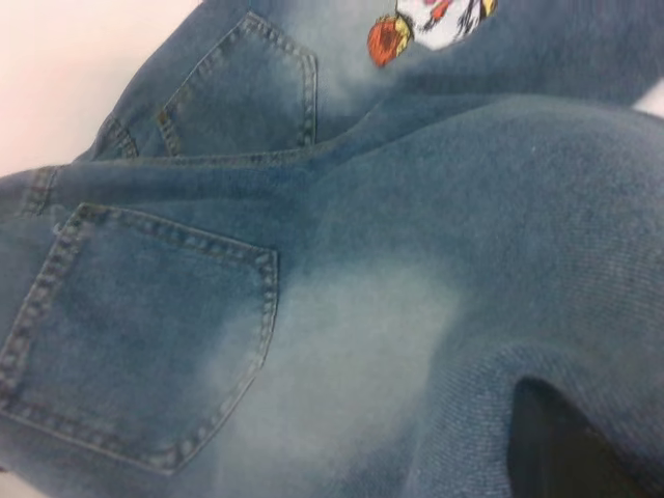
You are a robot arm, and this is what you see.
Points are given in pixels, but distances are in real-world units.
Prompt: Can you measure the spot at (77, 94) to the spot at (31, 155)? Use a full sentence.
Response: From the spot at (77, 94) to the spot at (31, 155) it is 8.4 centimeters.

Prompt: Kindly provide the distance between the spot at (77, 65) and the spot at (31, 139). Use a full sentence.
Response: The vector from the spot at (77, 65) to the spot at (31, 139) has a length of 9.1 centimeters.

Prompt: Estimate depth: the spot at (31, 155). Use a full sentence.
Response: Looking through the camera, the spot at (31, 155) is about 60.1 centimeters away.

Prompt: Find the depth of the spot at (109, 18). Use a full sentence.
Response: The depth at the spot at (109, 18) is 53.9 centimeters.

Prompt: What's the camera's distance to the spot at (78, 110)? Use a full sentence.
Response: The spot at (78, 110) appears at a camera distance of 56.2 centimeters.

